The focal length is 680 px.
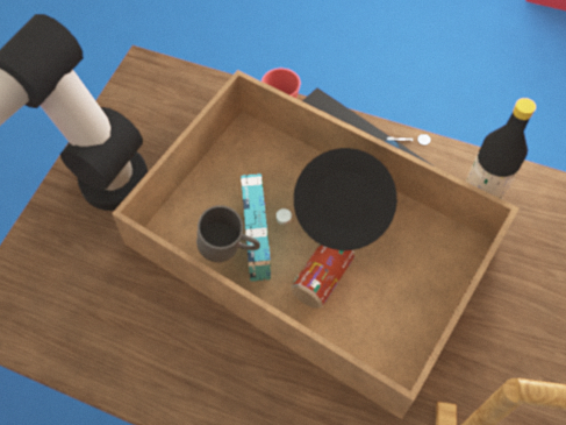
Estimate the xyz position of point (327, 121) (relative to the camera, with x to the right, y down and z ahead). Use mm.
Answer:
(85, -176, 1315)

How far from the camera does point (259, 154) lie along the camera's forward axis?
55.42 inches

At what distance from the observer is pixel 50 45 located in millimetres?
1080

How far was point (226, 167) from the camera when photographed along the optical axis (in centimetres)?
139.2

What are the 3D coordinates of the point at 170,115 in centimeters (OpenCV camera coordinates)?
(-24.7, -21.1, 146.1)

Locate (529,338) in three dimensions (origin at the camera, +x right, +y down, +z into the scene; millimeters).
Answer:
(431, 220, 1220)

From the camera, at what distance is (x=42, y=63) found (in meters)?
1.072

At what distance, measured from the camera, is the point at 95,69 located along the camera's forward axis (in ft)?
8.101

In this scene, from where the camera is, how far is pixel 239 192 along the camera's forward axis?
1.361m

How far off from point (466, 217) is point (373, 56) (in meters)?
1.329

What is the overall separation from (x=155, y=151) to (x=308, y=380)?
572 millimetres

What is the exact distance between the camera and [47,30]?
42.67 inches

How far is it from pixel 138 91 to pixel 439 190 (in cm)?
69.0

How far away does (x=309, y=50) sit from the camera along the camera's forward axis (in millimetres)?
2512

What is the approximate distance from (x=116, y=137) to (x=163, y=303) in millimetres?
318

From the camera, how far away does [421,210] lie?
52.88 inches
